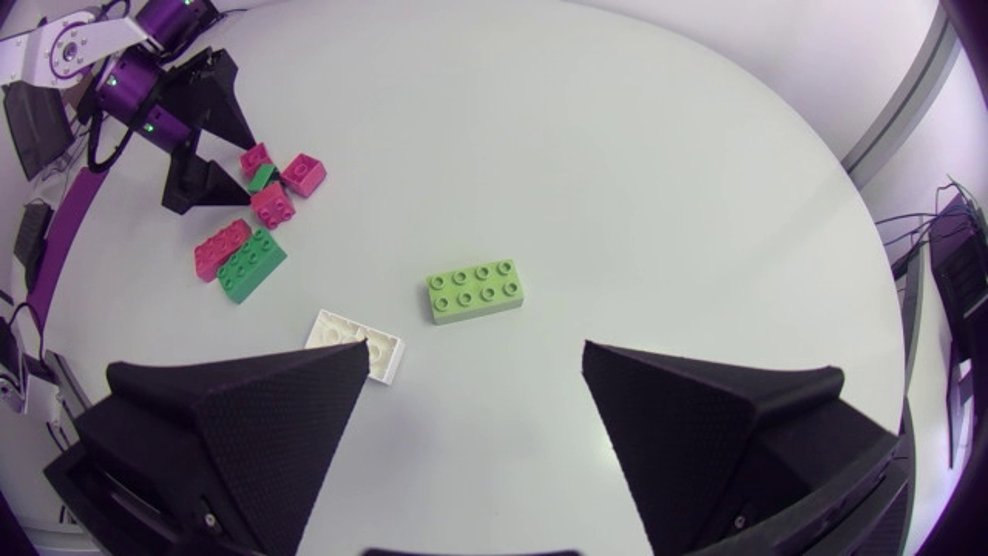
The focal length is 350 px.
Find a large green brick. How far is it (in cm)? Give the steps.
Pixel: (479, 291)
Edges: (431, 301), (519, 282)
Size in the image = √((519 - 431)² + (301 - 282)²) = 90 px
Actual size ≈ 6.0 cm
Depth = focal length × actual size / size in the image = 350 × 6.0 / 90 = 23.3 cm
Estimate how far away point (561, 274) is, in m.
0.264
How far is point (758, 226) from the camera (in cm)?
29.0
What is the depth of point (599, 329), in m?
0.244
